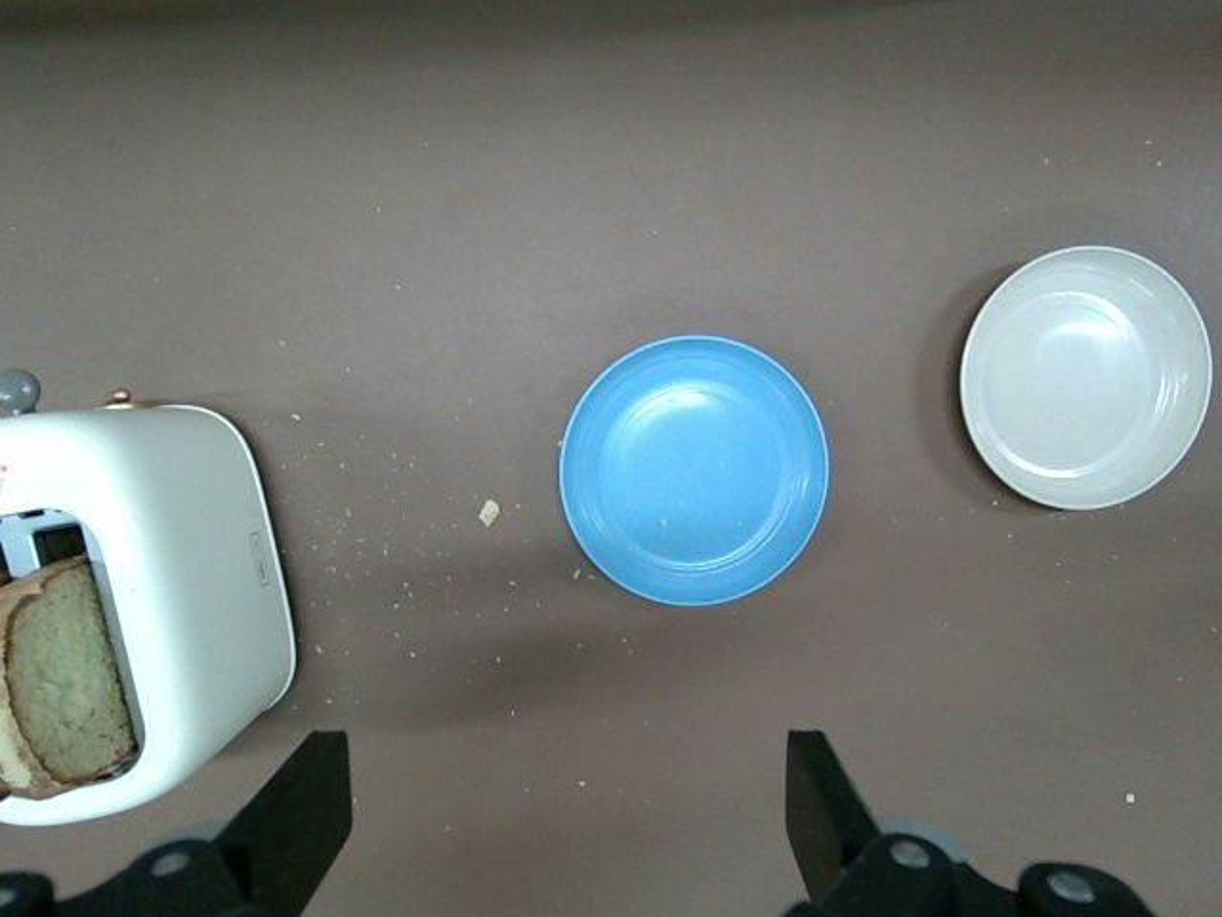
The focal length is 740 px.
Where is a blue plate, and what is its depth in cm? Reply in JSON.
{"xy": [694, 457], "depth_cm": 55.4}
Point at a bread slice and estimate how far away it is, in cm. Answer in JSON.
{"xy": [65, 717], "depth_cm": 35.4}
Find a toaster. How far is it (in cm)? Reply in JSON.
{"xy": [149, 491], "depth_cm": 40.1}
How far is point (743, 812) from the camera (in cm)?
58.8
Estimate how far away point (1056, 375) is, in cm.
56.4
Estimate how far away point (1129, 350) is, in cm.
56.4
